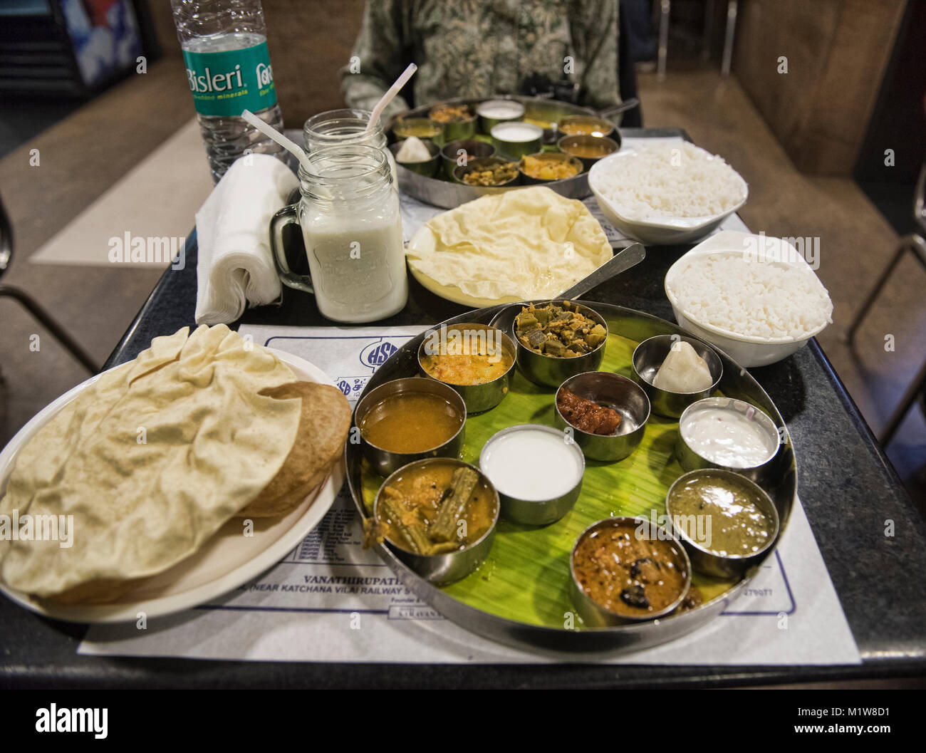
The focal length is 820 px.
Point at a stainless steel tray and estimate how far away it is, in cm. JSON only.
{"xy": [611, 635], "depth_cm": 44.9}
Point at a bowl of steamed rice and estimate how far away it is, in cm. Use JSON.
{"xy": [748, 298], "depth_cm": 63.6}
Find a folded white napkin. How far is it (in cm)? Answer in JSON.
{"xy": [239, 239], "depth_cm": 65.6}
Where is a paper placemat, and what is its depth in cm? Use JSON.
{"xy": [411, 631], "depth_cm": 47.7}
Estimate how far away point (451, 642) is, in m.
0.473
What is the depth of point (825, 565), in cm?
50.0
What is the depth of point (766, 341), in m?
0.595
